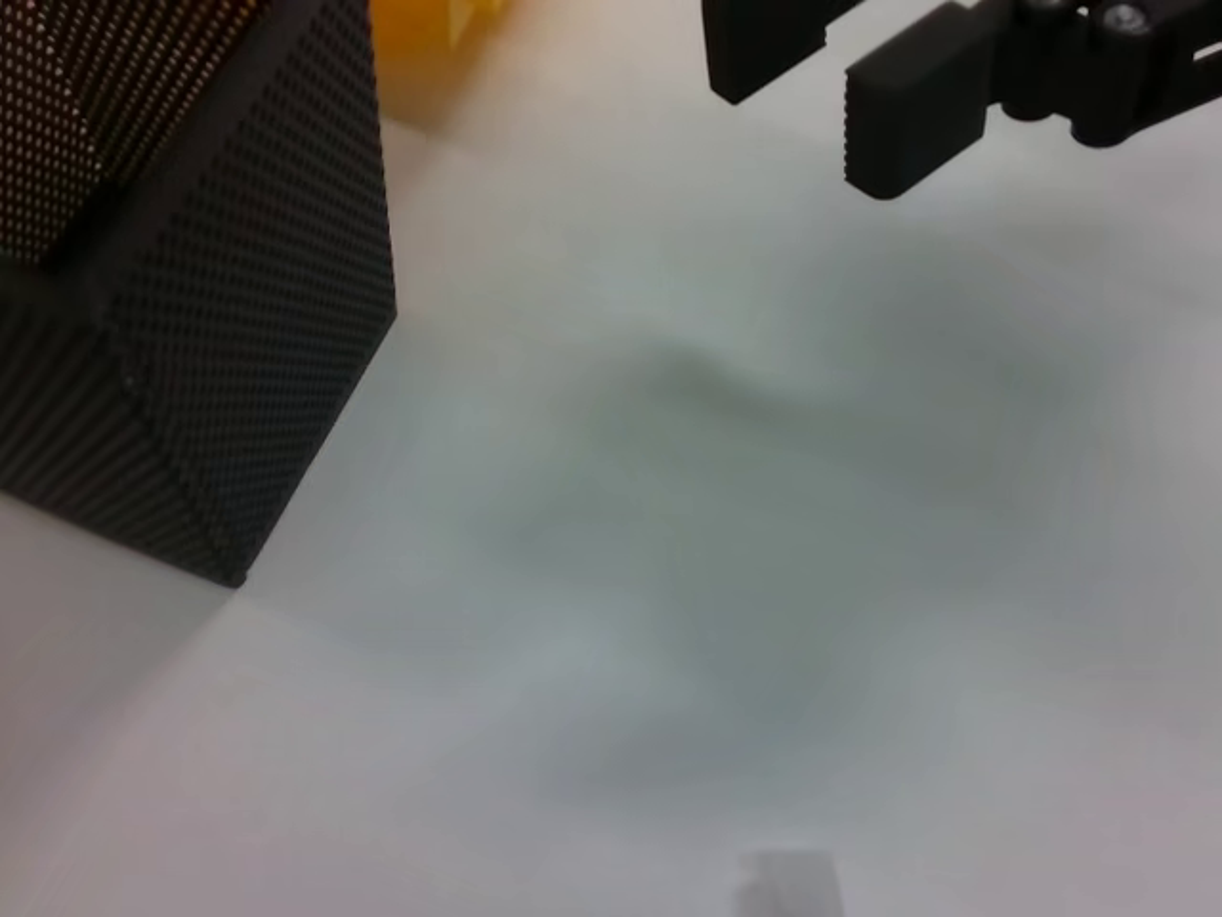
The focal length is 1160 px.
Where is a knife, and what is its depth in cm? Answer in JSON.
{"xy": [783, 885], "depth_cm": 21.8}
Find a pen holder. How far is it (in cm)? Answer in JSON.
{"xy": [193, 325], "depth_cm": 16.3}
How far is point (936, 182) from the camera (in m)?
0.293
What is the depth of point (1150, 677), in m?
0.243
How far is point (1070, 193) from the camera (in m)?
0.295
